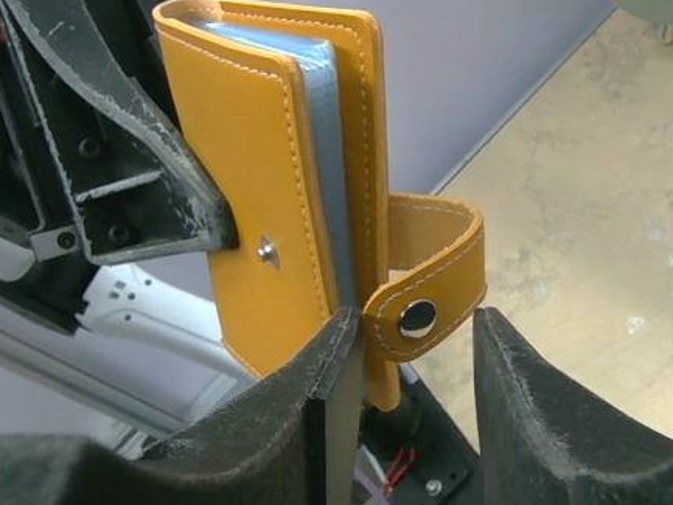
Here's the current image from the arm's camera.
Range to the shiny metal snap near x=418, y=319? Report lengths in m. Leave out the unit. 0.147
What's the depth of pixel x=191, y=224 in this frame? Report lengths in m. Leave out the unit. 0.194
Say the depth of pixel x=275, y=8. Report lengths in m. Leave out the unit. 0.154
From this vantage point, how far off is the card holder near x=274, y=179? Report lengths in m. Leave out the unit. 0.149
